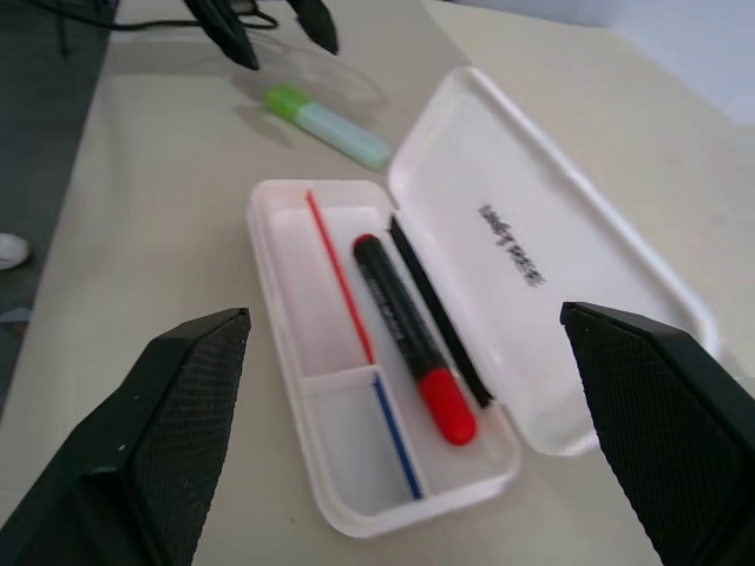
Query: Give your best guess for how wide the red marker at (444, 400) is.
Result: ~0.7 inches
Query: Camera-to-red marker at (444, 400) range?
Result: ~8.4 inches
